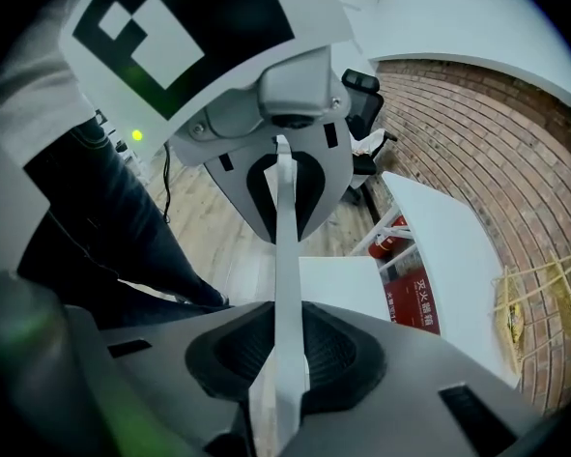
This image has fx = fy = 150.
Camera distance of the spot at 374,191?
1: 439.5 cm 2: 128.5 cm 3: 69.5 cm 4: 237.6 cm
2
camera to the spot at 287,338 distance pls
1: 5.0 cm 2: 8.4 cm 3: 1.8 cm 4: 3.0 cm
2
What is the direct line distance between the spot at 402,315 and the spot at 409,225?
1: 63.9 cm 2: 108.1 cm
1
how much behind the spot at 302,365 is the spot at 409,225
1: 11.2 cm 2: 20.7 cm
2
